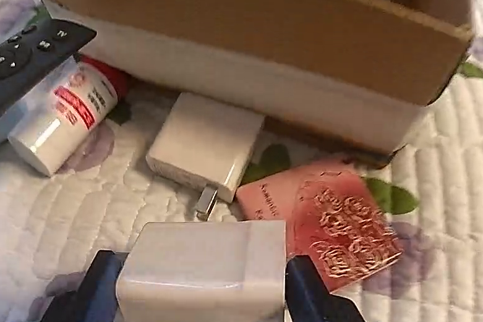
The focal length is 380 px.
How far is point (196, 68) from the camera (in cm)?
18.6
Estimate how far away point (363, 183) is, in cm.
19.4
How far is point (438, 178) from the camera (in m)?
0.18
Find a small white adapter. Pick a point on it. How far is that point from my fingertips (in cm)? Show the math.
Where the fingertips would meet: pixel (207, 267), depth ≈ 12.9 cm
Small white adapter: pixel (203, 146), depth ≈ 19.5 cm
Ahead = object depth − fingertip depth = 19.5 − 12.9 = 6.6 cm
Right of the fingertips ≈ -0.2 cm
Down from the fingertips ≈ -4.4 cm
Distance = √(ahead² + right² + down²) = √(6.6² + (-0.2)² + (-4.4)²) = 7.9 cm
